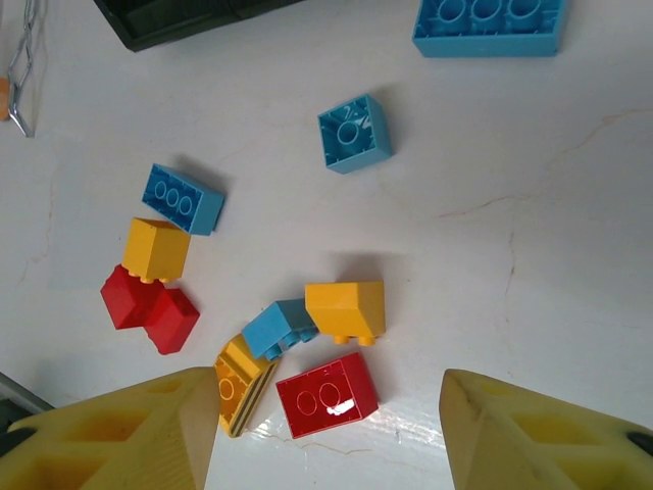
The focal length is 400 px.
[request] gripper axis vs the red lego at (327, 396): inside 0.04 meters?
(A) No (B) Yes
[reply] (A) No
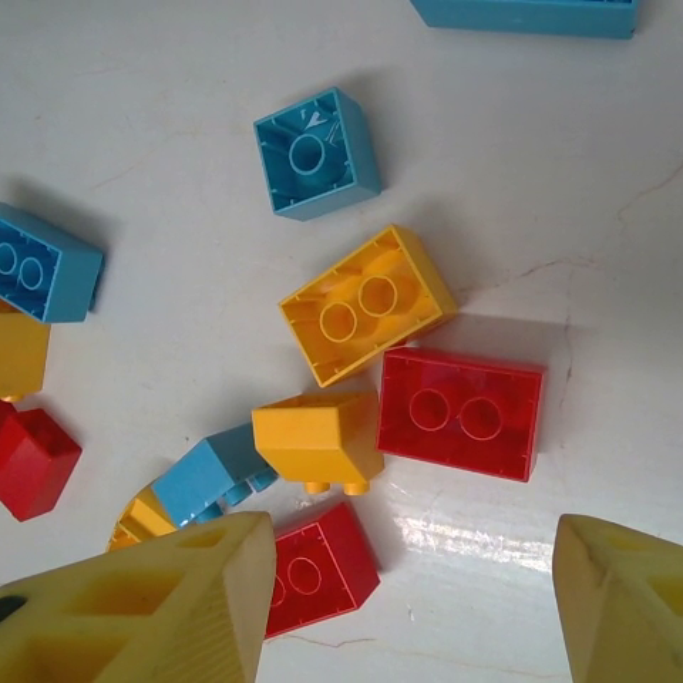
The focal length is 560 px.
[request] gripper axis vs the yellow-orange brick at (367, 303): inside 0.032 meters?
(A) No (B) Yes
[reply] (B) Yes
